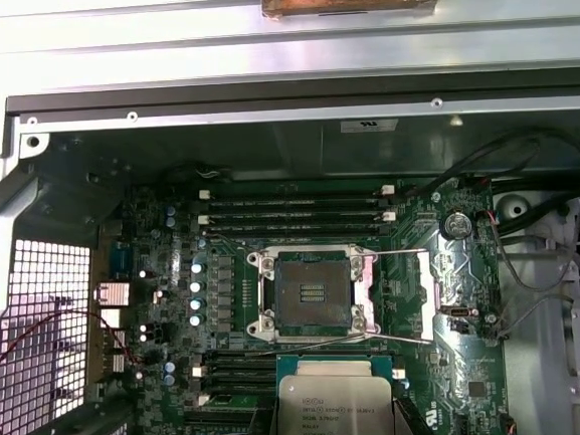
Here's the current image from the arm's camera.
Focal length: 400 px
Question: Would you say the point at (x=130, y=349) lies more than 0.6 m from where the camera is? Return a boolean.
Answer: false

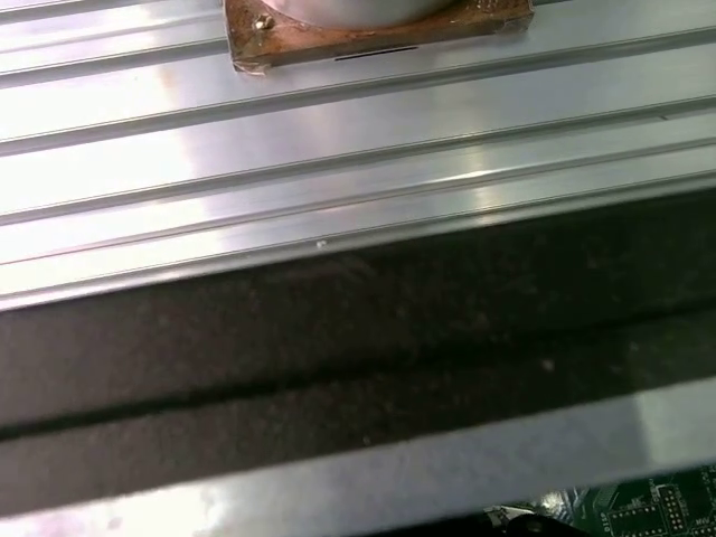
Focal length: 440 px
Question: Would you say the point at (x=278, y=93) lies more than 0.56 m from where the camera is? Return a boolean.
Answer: false

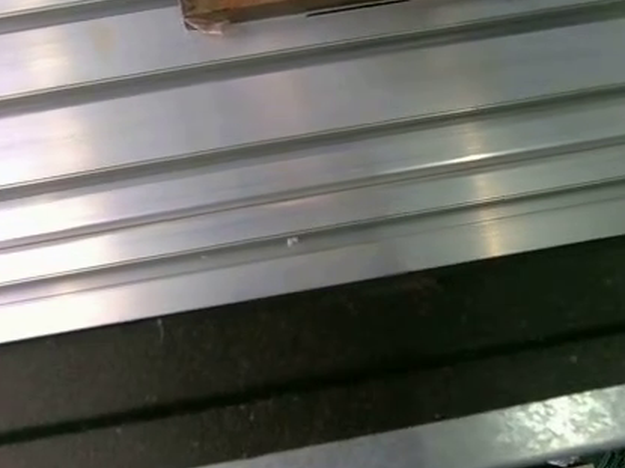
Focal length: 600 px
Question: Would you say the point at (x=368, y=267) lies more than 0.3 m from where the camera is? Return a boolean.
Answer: false

